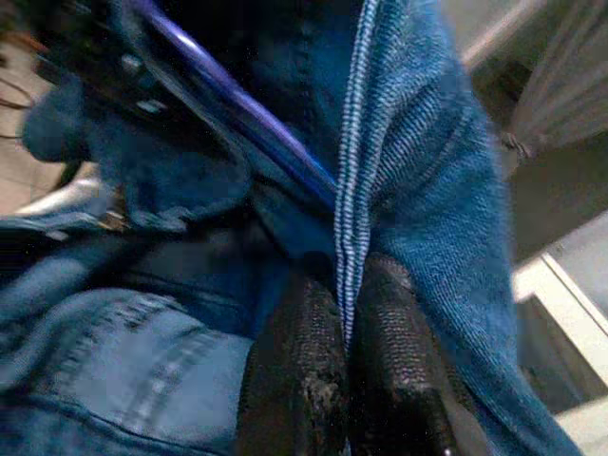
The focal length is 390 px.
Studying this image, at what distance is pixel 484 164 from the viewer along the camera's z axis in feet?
0.315

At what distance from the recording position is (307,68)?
0.343 feet

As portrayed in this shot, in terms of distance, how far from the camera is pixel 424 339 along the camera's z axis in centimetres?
6.3

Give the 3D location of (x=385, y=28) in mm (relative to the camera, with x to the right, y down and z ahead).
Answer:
(16, -39, 75)

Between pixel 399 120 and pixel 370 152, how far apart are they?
0.011 metres

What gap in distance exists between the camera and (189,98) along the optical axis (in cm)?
12.3

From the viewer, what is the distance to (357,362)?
6.5 centimetres

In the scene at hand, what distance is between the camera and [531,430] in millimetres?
101

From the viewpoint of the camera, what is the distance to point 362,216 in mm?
79

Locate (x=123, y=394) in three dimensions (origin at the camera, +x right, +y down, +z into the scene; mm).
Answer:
(-65, 61, 136)

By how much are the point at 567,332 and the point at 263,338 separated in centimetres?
103.1

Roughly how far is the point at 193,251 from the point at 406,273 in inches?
4.83

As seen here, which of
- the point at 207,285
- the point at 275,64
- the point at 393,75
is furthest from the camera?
the point at 207,285

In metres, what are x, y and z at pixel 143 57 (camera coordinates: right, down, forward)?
(-0.048, -0.050, 0.114)

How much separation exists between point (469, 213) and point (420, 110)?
0.033 meters

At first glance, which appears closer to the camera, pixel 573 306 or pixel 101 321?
pixel 101 321

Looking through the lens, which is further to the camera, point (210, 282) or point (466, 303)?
point (210, 282)

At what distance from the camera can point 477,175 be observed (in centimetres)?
9.6

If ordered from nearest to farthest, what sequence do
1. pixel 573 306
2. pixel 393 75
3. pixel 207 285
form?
pixel 393 75
pixel 207 285
pixel 573 306

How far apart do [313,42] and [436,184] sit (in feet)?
0.161

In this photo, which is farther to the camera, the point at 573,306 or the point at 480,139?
the point at 573,306

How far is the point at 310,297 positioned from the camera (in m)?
0.069

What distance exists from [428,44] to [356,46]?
16 millimetres
